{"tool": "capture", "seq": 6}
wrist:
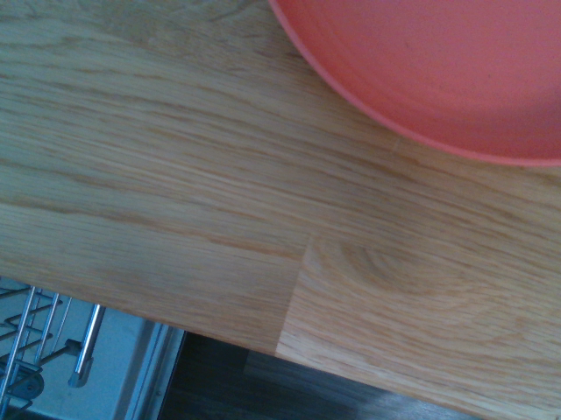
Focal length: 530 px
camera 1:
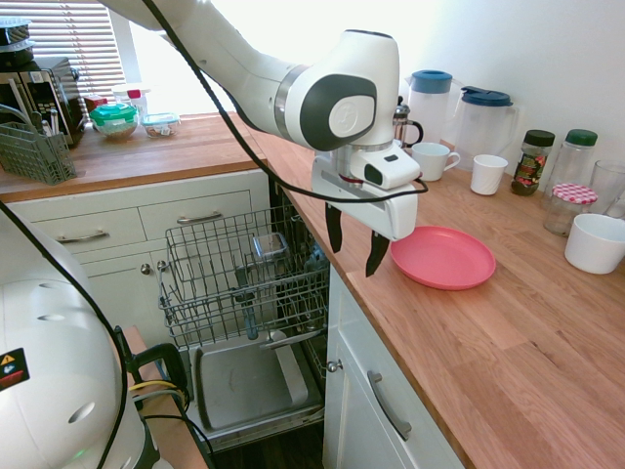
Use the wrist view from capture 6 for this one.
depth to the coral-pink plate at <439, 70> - 211 millimetres.
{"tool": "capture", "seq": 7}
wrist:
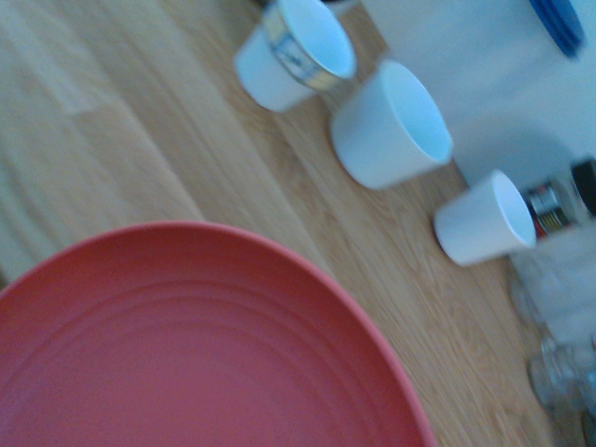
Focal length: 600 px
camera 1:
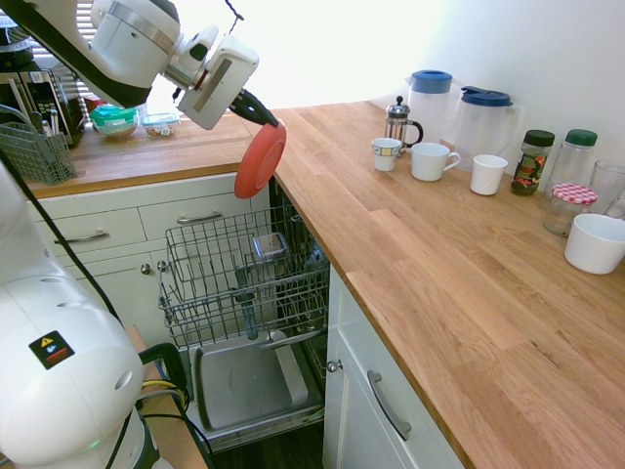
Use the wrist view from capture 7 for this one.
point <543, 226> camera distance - 737 millimetres.
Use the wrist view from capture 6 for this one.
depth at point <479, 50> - 212 millimetres.
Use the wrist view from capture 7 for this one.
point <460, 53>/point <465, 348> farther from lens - Point <460, 53>.
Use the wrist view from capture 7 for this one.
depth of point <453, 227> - 655 millimetres.
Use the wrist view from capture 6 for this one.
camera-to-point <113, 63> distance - 214 millimetres.
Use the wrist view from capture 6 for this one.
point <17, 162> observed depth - 214 millimetres.
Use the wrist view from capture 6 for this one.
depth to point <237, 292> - 215 millimetres.
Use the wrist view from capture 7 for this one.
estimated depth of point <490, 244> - 635 millimetres.
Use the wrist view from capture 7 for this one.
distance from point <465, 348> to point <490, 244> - 110 millimetres.
